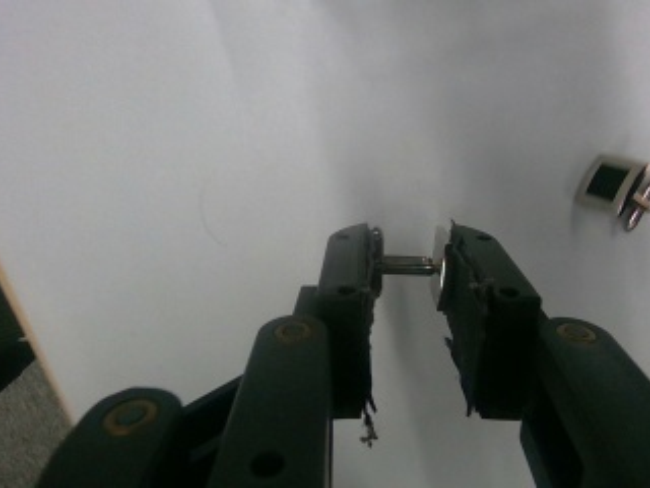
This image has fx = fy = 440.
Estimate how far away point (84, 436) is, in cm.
5.5
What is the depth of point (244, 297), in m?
0.140
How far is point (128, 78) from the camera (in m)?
0.124
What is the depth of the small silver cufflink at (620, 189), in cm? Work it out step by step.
Real size ≈ 1.6 cm
Endpoints: (608, 210), (637, 161)
Apparent size = √((637 − 608)² + (210 − 161)²) = 57 px
Distance from the camera = focal length × real size ÷ apparent size = 440 × 1.6 ÷ 57 = 12.4 cm
